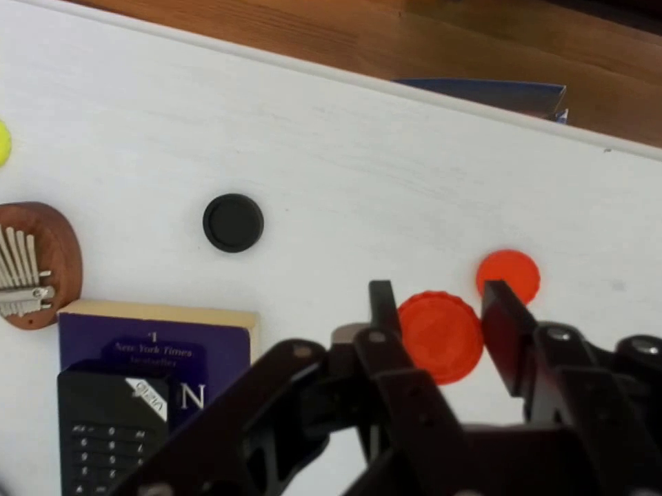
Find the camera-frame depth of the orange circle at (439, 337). 16.5 centimetres.
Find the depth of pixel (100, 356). 26.8 centimetres.
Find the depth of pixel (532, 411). 12.6 centimetres.
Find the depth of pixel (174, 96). 26.5 centimetres.
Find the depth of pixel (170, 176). 27.2 centimetres.
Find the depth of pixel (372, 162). 25.6 centimetres.
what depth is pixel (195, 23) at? 89.0 centimetres.
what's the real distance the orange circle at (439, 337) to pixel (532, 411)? 4.4 centimetres.
